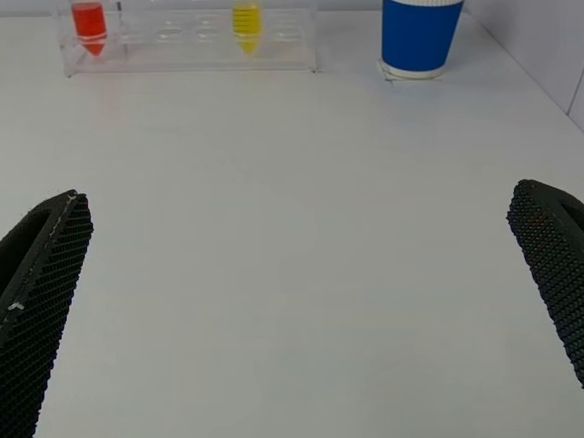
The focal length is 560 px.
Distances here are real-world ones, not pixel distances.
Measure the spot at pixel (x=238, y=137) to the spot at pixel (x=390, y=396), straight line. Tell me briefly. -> Around 24.1 cm, point to point.
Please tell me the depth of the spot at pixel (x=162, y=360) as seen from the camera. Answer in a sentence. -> Its depth is about 25.8 cm.
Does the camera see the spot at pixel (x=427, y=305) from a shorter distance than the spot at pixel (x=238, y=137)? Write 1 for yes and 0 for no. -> 1
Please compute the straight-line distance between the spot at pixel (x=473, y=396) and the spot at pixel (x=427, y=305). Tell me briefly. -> roughly 5.5 cm
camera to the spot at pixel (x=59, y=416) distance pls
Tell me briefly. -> About 23.2 cm from the camera.
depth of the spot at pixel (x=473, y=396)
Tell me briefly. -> 24.8 cm.
